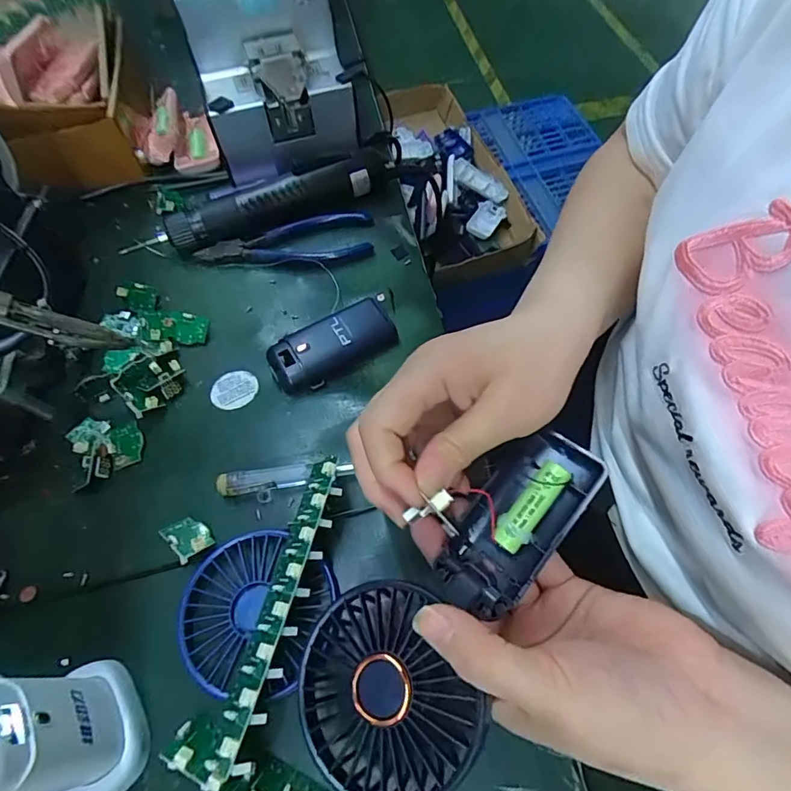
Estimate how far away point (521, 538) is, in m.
0.23
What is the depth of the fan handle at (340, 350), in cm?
35.7
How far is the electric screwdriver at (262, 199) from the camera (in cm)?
42.3
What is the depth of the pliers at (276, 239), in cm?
41.9
